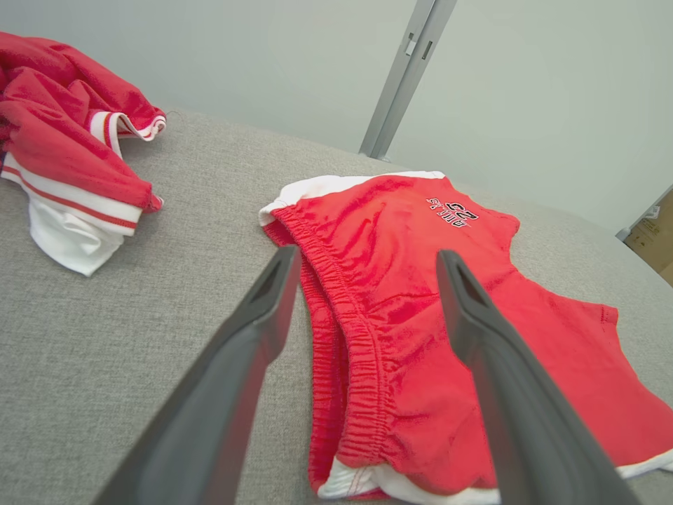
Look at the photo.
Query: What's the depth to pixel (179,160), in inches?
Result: 11.2in
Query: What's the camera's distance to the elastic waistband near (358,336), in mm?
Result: 175mm
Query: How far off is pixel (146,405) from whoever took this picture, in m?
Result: 0.155m
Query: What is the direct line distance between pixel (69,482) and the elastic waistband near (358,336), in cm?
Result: 12.9cm
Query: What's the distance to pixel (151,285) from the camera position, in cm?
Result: 19.4cm
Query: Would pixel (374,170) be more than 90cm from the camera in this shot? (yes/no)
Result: no
